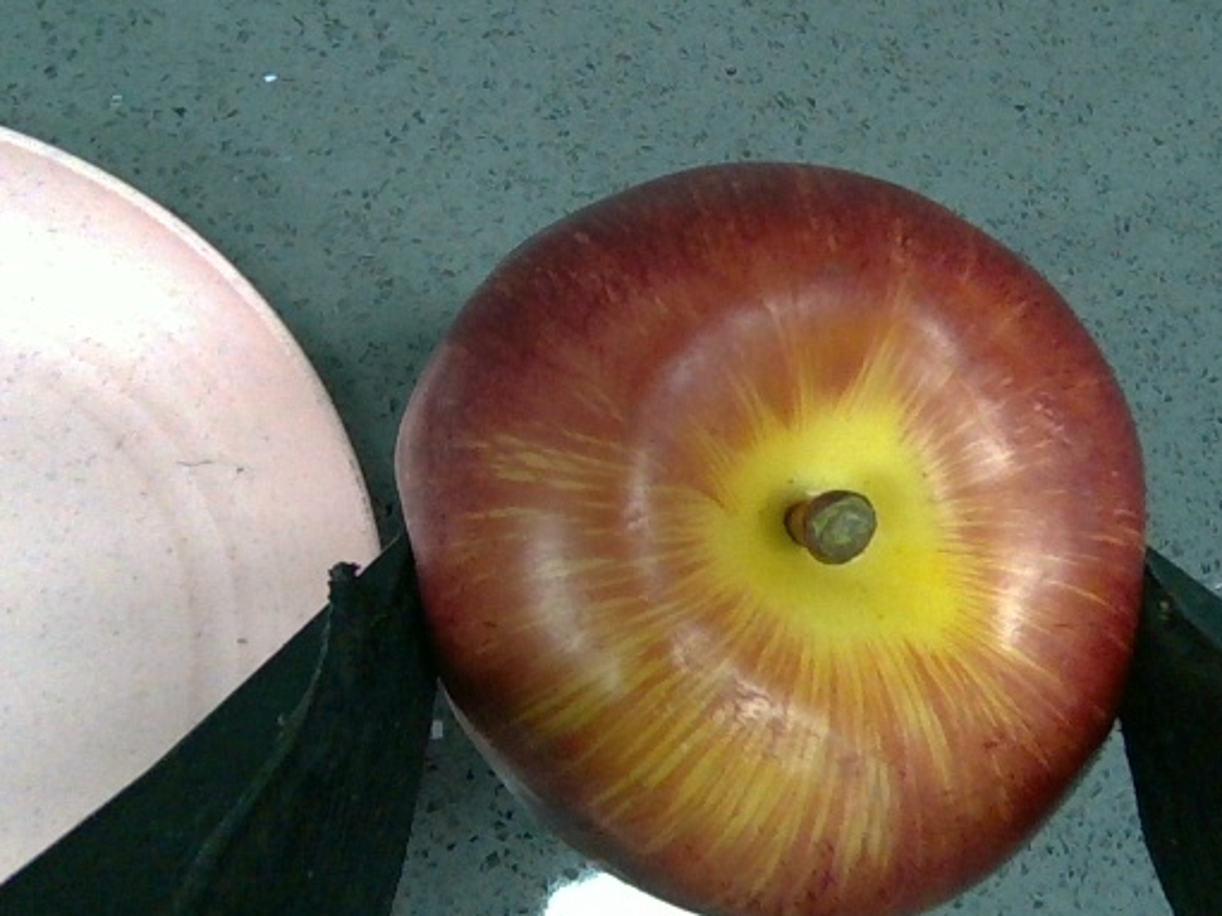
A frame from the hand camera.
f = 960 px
1. Would swinging the camera left bring the pink plate at (137,486) closer to the middle of the image?
A: yes
B: no
A
2. Placing a thin print of this photo face down on a lightbox and looking down through the paper, which side would the pink plate at (137,486) appear on: right or left?
A: right
B: left
A
